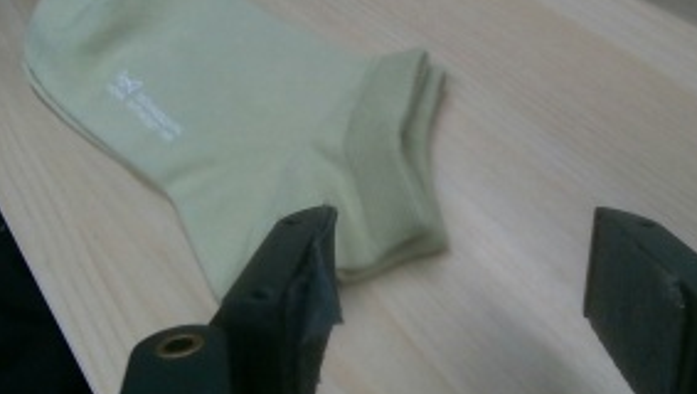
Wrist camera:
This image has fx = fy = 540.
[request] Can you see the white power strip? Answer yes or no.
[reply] No
[request] sock visible? Answer yes or no.
[reply] Yes
